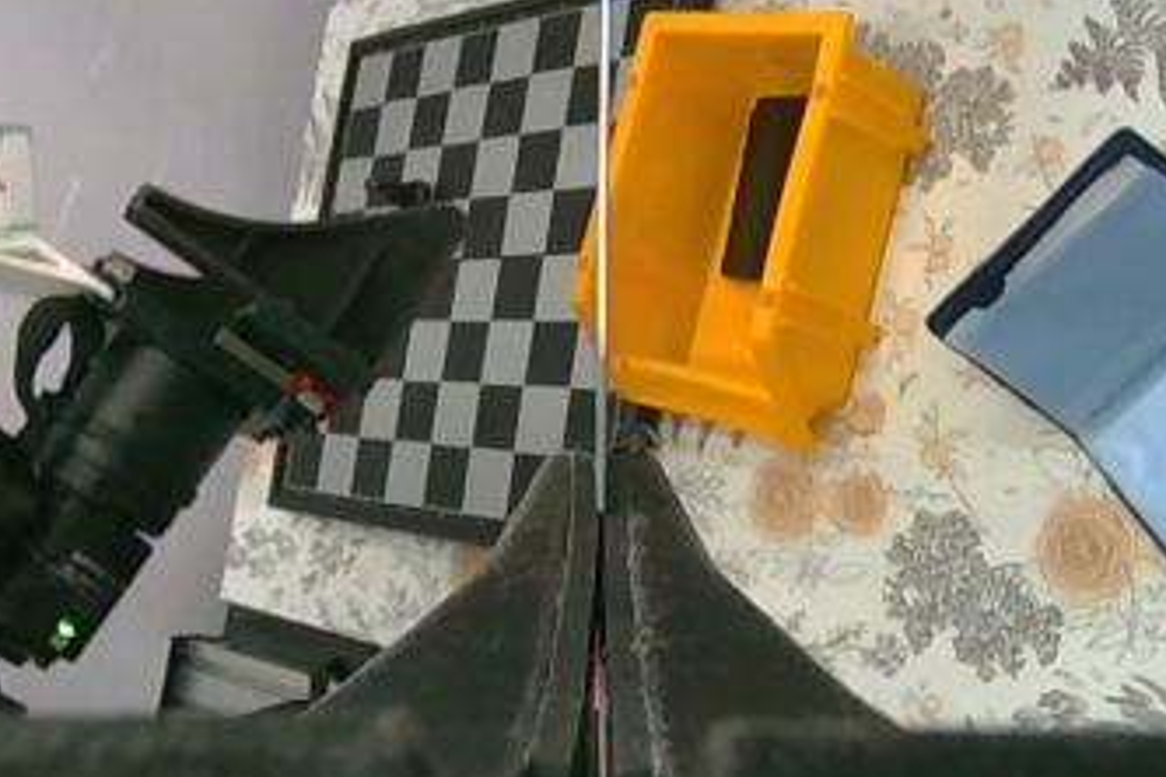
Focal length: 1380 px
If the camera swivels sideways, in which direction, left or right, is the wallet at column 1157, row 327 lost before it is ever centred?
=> left
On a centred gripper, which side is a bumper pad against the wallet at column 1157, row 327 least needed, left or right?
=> left
